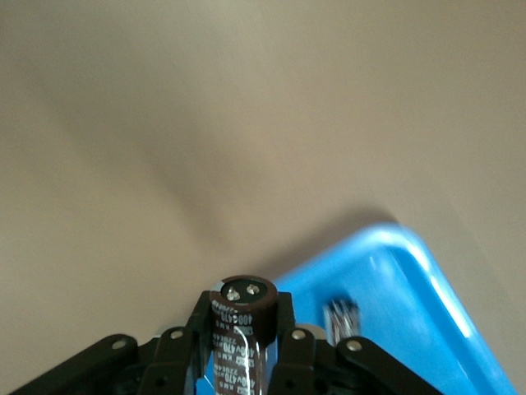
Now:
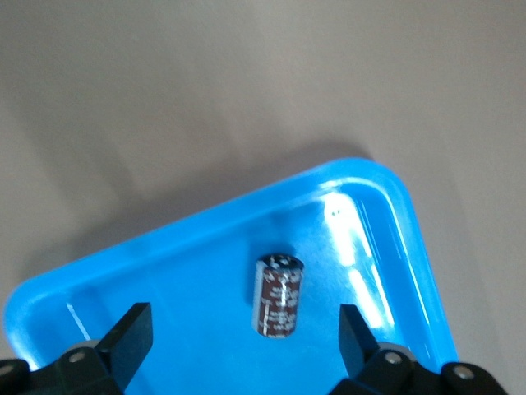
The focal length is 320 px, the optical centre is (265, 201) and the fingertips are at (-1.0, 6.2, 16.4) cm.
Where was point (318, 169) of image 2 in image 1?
[355, 235]
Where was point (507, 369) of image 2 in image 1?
out of view
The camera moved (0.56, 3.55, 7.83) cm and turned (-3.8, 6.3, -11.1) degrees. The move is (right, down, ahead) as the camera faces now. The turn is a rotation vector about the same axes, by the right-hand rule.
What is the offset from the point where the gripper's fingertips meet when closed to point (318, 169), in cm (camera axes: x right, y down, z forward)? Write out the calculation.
Match in image 1: (355, 235)
Lens distortion: small
Corrected for the turn = (355, 235) rotated by (3.8, -6.3, 11.1) degrees = (312, 226)
Shift in y = 226 − 169 = 57 px
Pixels from centre = 226 − 201 = 25 px
Depth = (focal length × move down − pixels from centre × move ahead) ÷ shift = (320 × 3.55 − 25 × 7.83) ÷ 57 = (1136 − 195.75) ÷ 57 = 940.25 ÷ 57 = 16.5 cm
Right of the camera = (x − centre x) × depth ÷ focal length = (318 − 265) × 16.5 ÷ 320 = 2.7 cm
Down from the camera = (y − centre y) × depth ÷ focal length = (169 − 201) × 16.5 ÷ 320 = -1.6 cm
From the fingertips = (right, down, depth) − fingertips = (2.7, -1.6, 16.5) − (-1.0, 6.2, 16.4) = (3.7, -7.8, 0.1) cm
If I closed now, would that point be between the fingertips? no
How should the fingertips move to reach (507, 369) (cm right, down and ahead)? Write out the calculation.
Match in image 1: out of view, so can't triangulate
Estimated depth ≈ 24.1 cm
Right of the camera ≈ 18.4 cm
Down from the camera ≈ 12.8 cm
From the fingertips = (right, down, depth) − fingertips = (18.4, 12.8, 24.1) − (-1.0, 6.2, 16.4) = (19.4, 6.6, 7.7) cm
If I closed now, would that point be between the fingertips? no
